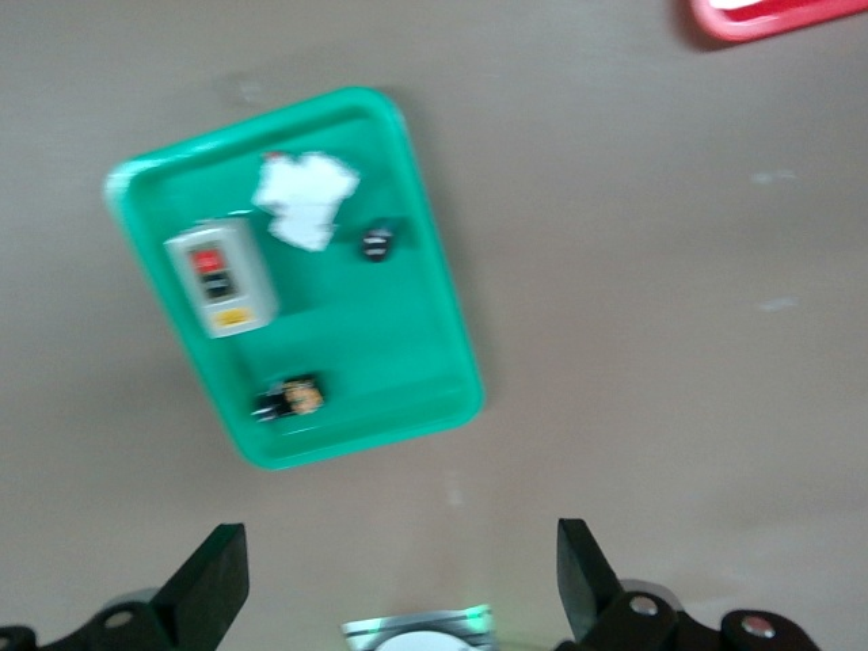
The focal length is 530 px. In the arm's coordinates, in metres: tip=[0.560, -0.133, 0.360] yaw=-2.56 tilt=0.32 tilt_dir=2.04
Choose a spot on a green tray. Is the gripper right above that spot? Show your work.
Green tray: pixel (372, 326)
Going straight down, the gripper lands at: (439, 253)
Gap right in the picture ≈ -0.069 m
Gap up in the picture ≈ -0.080 m
Picture right, in the arm's axes = (cos(yaw), sin(yaw)) = (cos(-2.56), sin(-2.56)) = (-0.836, -0.549)
Picture up, in the arm's axes = (-sin(yaw), cos(yaw)) = (0.549, -0.836)
Move = gap right · picture right + gap up · picture up = -0.069 · (-0.836, -0.549) + (-0.080) · (0.549, -0.836) = (0.014, 0.105) m
Target = tip + move = (0.560, -0.133) + (0.014, 0.105) = (0.574, -0.028) m
Length of the move = √(0.014² + 0.105²) = 0.106 m
Lined up (within 0.02 m)? 0.106 ≥ 0.02, so no
